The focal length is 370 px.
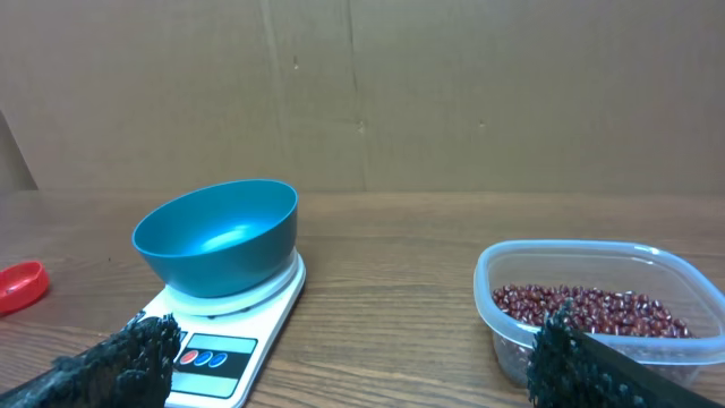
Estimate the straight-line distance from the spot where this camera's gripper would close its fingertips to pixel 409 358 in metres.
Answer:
0.244

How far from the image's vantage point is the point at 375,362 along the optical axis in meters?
0.315

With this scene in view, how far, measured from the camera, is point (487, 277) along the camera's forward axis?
0.964 ft

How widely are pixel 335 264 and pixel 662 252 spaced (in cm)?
31.8

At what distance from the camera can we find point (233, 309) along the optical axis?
13.63 inches

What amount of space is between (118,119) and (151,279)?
1.399 feet

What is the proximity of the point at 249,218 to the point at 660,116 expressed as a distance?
563 millimetres

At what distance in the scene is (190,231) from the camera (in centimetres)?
43.3

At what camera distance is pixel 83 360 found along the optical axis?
6.7cm

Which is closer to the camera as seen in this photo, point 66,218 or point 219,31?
point 219,31

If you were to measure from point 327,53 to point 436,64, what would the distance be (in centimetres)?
16.9

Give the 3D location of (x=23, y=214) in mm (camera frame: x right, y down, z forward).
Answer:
(-679, 25, 736)

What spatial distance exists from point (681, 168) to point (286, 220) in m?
0.551

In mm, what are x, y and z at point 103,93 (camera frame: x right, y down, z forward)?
(-500, -213, 712)

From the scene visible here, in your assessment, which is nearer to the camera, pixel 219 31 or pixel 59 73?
pixel 219 31

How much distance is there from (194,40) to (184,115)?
0.138 meters

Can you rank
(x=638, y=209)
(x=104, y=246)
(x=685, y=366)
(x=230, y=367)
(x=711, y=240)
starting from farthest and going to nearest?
(x=104, y=246) > (x=638, y=209) > (x=711, y=240) > (x=230, y=367) > (x=685, y=366)

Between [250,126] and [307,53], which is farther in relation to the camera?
[250,126]

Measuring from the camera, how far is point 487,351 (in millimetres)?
311

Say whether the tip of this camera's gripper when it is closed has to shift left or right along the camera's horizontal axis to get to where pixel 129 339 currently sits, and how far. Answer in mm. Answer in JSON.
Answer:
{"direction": "left", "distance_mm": 47}

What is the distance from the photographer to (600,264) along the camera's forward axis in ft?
1.015

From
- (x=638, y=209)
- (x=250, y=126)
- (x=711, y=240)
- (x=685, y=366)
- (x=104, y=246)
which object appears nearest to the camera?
(x=685, y=366)

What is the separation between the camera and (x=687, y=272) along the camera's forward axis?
0.268 metres

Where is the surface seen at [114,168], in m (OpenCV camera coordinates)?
(-0.525, -0.073, 0.784)

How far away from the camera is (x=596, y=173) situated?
1.789 feet

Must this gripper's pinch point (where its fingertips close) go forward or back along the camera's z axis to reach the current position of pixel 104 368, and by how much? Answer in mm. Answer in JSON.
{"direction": "back", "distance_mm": 27}

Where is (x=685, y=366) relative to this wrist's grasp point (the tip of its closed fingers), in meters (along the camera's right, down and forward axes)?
(0.190, 0.060, 0.117)
